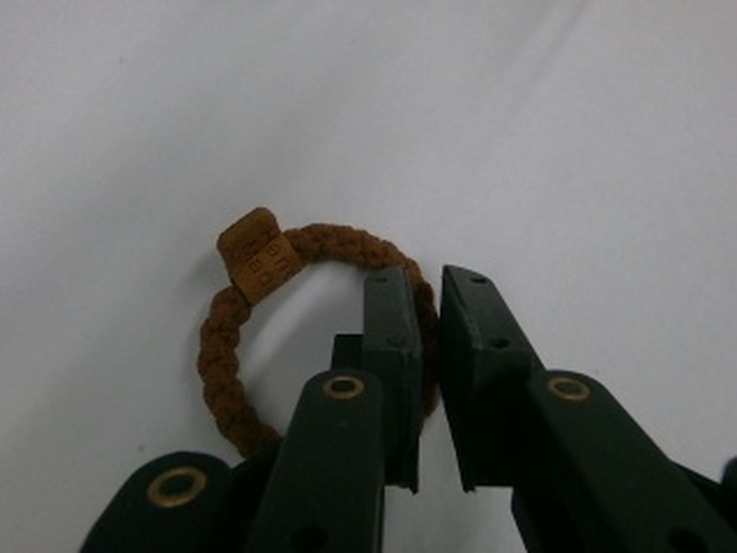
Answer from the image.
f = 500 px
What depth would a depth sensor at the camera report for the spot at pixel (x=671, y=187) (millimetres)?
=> 133 mm.
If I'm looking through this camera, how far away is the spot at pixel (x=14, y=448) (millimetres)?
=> 105 mm.
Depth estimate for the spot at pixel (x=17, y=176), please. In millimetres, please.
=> 120 mm.
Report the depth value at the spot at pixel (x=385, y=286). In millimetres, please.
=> 92 mm.
